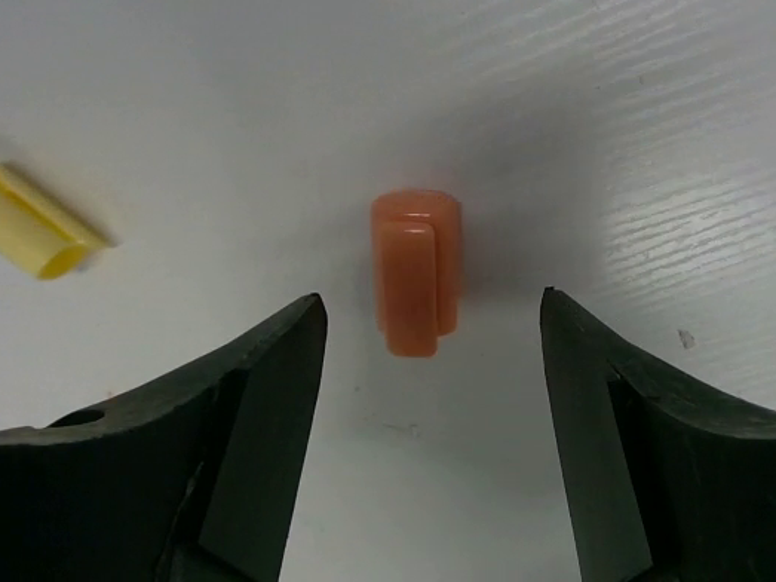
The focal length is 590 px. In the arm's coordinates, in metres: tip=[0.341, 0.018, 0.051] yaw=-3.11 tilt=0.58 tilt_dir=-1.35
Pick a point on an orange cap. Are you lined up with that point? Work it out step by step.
Orange cap: pixel (417, 270)
Where the gripper would land: (439, 285)
Offset right in the image ~ -0.006 m
Offset up in the image ~ 0.004 m
Image right, in the arm's axes = (cos(yaw), sin(yaw)) = (cos(-3.11), sin(-3.11)) = (-1.000, -0.032)
Image up, in the arm's axes = (-sin(yaw), cos(yaw)) = (0.032, -1.000)
Move = offset right * image right + offset up * image up = -0.006 * (-1.000, -0.032) + 0.004 * (0.032, -1.000) = (0.006, -0.004) m
New position = tip + move = (0.341, 0.018) + (0.006, -0.004) = (0.347, 0.014) m
Distance to move = sqrt(0.006**2 + (-0.004)**2) = 0.007 m
Lined up (within 0.02 m)? 0.007 < 0.02, so yes
